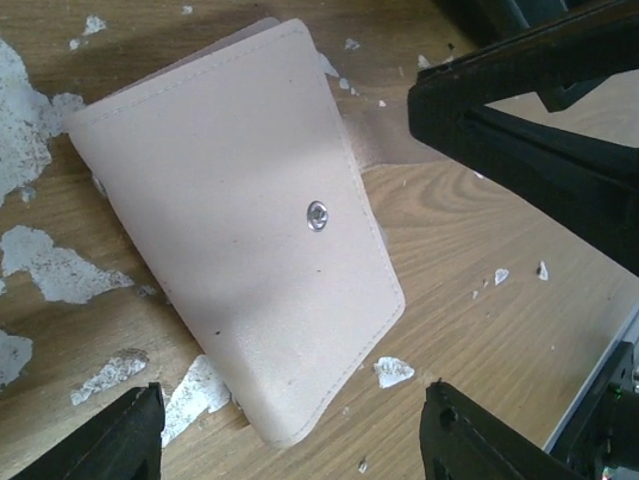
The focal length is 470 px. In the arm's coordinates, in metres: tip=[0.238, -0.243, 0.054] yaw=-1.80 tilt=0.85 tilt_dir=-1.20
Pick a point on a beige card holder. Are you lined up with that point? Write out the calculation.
Beige card holder: pixel (221, 157)
Going straight down, the gripper lands at: (178, 372)
Offset right in the image ≈ 0.002 m
Offset up in the image ≈ 0.056 m
Image right, in the arm's axes = (cos(yaw), sin(yaw)) = (cos(-1.80), sin(-1.80)) = (-0.227, -0.974)
Image up, in the arm's axes = (-sin(yaw), cos(yaw)) = (0.974, -0.227)
Move = offset right × image right + offset up × image up = 0.002 × (-0.227, -0.974) + 0.056 × (0.974, -0.227) = (0.054, -0.015) m
Target = tip + move = (0.238, -0.243) + (0.054, -0.015) = (0.292, -0.258) m
Distance to move = √(0.054² + (-0.015)²) = 0.056 m
Lined up (within 0.02 m)? 0.056 ≥ 0.02, so no
